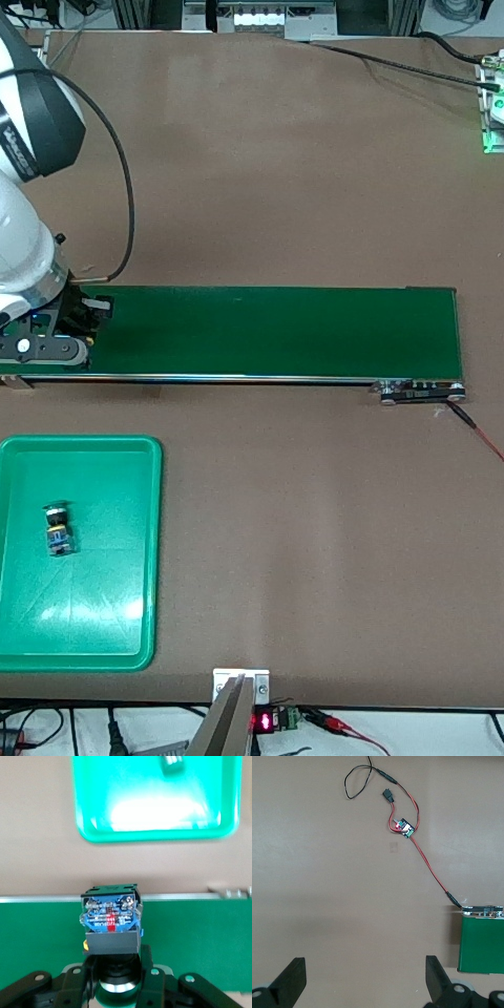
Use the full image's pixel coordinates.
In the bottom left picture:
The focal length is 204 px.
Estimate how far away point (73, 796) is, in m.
0.339
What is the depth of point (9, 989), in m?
0.100
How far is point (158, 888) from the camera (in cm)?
35.8
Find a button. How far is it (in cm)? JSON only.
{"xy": [111, 923], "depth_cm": 12.2}
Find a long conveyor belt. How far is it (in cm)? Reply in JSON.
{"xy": [229, 940], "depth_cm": 29.6}
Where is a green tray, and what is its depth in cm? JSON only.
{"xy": [149, 823], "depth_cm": 33.9}
